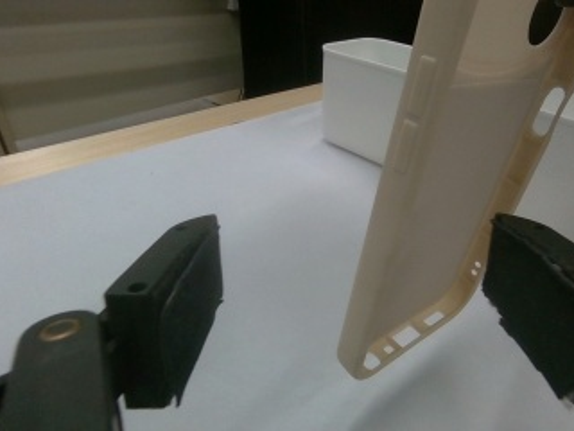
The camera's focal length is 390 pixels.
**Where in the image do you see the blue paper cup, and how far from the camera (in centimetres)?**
No blue paper cup in view, so I can't say.

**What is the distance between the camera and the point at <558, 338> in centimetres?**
about 7.4 centimeters

